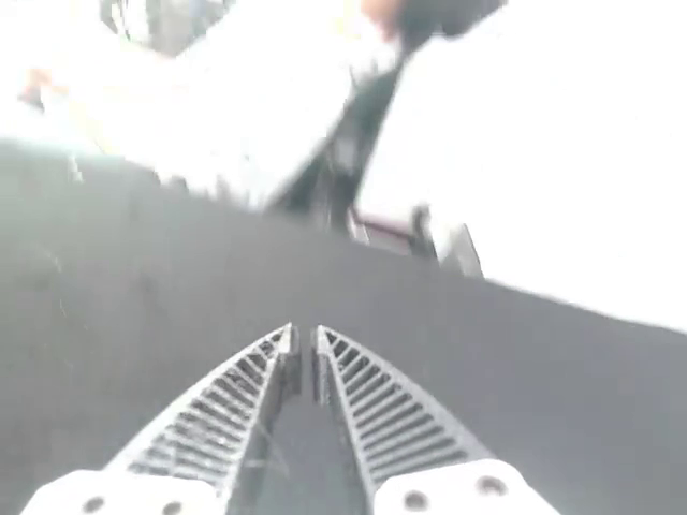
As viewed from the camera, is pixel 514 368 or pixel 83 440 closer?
pixel 83 440

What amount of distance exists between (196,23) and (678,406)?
190.9cm

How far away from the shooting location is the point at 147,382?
0.31m

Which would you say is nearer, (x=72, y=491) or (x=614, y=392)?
(x=72, y=491)

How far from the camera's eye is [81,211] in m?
0.41

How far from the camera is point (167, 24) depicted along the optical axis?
6.185 ft

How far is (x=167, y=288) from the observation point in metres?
0.37

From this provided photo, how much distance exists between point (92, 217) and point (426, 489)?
1.330 feet

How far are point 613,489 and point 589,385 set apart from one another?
9.2cm

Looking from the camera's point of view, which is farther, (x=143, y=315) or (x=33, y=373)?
(x=143, y=315)

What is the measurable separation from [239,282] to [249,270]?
0.67 inches

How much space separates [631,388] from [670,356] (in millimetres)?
80

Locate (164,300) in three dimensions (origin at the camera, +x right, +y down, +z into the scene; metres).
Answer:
(-0.128, 0.037, 0.362)

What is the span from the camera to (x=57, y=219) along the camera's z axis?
39.7 cm

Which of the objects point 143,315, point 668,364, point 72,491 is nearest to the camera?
point 72,491

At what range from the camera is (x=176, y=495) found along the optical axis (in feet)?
0.24

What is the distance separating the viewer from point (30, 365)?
0.973ft

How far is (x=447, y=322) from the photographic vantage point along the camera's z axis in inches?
16.85

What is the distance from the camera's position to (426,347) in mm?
399

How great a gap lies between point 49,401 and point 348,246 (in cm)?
27.7

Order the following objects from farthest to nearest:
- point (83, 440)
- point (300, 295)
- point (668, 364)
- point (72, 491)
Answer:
point (668, 364), point (300, 295), point (83, 440), point (72, 491)

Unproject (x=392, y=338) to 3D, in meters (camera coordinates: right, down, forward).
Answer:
(0.044, 0.072, 0.396)

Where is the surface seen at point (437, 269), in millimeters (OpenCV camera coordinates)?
(99, 19, 483)
